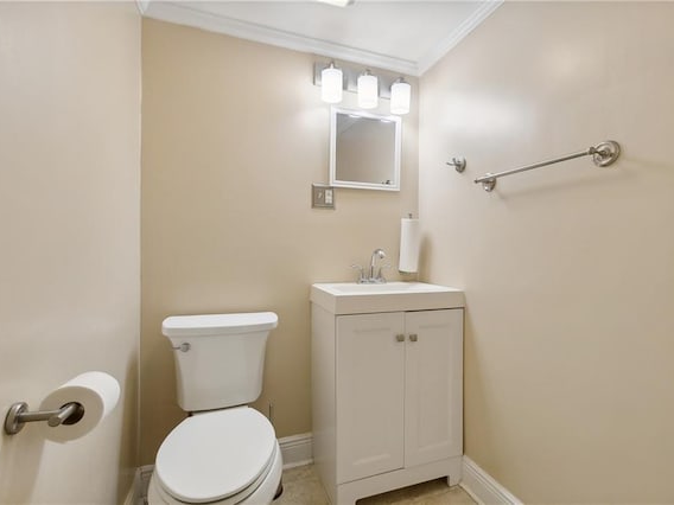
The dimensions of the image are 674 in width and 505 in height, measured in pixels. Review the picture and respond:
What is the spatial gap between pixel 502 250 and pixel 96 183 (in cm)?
146

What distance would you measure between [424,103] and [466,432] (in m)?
1.77

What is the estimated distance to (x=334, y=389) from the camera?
1.41 meters

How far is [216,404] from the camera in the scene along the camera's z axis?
144 centimetres

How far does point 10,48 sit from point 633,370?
1604 mm

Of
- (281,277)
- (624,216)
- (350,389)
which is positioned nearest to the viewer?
(624,216)

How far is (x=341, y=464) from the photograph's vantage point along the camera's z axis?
1385 mm

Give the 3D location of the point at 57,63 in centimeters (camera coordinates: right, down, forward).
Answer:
(-63, -43, 79)

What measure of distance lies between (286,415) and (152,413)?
2.03 feet

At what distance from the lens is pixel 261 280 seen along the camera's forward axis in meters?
1.71

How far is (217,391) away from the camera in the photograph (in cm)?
144

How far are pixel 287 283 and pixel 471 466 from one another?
1.22 metres

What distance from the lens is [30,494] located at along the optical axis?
27.3 inches

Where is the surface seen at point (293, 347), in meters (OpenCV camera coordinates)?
(-0.22, 0.50, 1.76)

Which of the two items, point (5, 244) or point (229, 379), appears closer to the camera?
point (5, 244)

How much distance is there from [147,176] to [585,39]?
5.78 ft

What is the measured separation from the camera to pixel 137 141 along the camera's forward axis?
4.91 feet

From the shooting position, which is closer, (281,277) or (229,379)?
(229,379)

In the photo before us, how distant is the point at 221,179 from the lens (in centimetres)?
166

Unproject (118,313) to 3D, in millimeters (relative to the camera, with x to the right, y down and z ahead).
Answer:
(-777, 218, 1241)

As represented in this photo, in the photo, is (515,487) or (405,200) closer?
(515,487)

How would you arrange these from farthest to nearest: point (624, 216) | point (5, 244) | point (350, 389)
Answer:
point (350, 389)
point (624, 216)
point (5, 244)

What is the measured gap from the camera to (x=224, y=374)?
1.44 metres
